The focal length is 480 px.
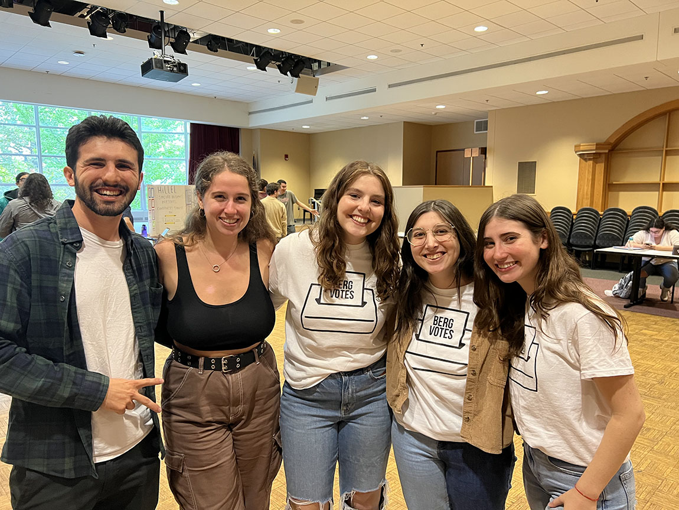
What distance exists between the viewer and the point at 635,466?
276 centimetres

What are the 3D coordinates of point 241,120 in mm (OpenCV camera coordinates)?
(-2966, -4086, 14430)

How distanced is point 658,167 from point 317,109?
775 centimetres

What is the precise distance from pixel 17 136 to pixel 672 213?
14692 mm

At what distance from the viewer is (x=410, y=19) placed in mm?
6738

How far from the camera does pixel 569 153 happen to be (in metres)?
10.3

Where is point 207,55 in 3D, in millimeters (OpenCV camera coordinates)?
(-2446, -3689, 8812)

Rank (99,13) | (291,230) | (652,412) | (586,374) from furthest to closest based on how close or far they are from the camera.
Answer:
(291,230)
(99,13)
(652,412)
(586,374)

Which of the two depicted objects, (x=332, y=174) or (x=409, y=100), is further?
(x=332, y=174)

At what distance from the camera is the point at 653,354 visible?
4.61 m

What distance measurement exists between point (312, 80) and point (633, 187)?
277 inches

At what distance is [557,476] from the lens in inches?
51.3

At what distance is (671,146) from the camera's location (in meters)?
9.11

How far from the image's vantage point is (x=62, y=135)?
42.1 ft

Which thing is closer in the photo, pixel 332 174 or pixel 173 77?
pixel 173 77

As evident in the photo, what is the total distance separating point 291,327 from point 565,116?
10381 mm

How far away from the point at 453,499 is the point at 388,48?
807 centimetres

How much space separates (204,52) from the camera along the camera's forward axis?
847 centimetres

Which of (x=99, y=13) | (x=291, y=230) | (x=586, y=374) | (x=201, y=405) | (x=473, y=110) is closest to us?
(x=586, y=374)

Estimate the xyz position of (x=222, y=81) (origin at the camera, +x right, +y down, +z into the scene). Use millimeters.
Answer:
(-2755, -4080, 11172)

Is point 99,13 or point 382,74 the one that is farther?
point 382,74

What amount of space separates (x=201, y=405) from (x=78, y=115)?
14.2m

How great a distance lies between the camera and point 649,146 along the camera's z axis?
938 centimetres
